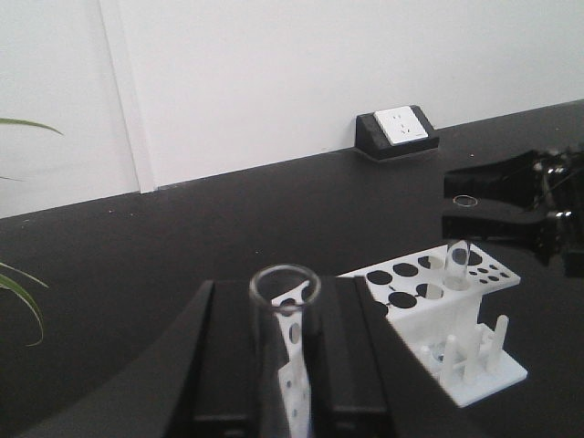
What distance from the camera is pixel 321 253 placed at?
0.613 meters

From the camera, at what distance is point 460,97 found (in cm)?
101.9

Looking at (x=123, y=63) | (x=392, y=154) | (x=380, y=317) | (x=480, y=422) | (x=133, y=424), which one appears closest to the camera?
(x=133, y=424)

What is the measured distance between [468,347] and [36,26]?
68.7 cm

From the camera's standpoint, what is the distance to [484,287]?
0.394 metres

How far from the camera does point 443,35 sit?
0.929 meters

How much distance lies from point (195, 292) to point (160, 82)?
1.237ft

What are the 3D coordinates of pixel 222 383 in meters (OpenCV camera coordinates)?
(-0.011, 0.033, 0.082)

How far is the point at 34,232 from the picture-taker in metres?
0.696

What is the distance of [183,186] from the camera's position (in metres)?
0.819

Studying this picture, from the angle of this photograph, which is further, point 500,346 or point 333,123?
point 333,123

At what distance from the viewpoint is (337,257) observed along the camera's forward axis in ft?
1.976

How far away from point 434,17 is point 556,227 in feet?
2.350

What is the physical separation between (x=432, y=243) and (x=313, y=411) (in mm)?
576

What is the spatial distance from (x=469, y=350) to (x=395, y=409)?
0.384 m

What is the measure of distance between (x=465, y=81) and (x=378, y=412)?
105.3 cm

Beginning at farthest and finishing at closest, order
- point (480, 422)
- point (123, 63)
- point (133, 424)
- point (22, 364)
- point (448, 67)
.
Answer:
1. point (448, 67)
2. point (123, 63)
3. point (22, 364)
4. point (480, 422)
5. point (133, 424)

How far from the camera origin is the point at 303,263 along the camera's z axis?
0.595 m

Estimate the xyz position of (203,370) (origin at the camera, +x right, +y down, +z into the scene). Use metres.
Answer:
(-0.015, 0.032, 0.085)

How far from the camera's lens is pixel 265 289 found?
10.1cm

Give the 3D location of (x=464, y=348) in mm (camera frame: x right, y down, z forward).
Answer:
(164, 135, 412)

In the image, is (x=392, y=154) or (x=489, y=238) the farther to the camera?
(x=392, y=154)

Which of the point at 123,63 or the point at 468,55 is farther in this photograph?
the point at 468,55
